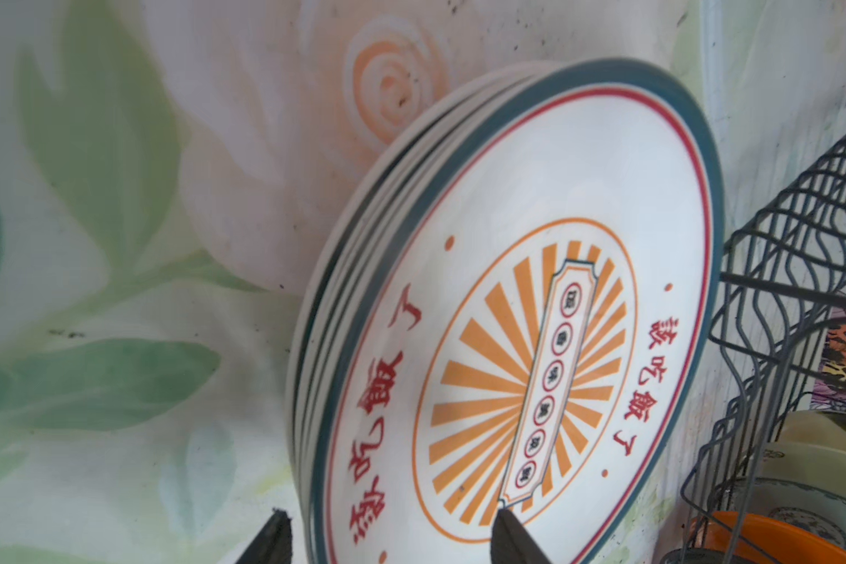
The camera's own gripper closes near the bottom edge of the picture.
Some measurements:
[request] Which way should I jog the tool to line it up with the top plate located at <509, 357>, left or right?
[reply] Right
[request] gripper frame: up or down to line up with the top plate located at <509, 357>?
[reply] Up
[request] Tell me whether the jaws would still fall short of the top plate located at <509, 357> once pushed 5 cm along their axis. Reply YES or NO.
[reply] NO
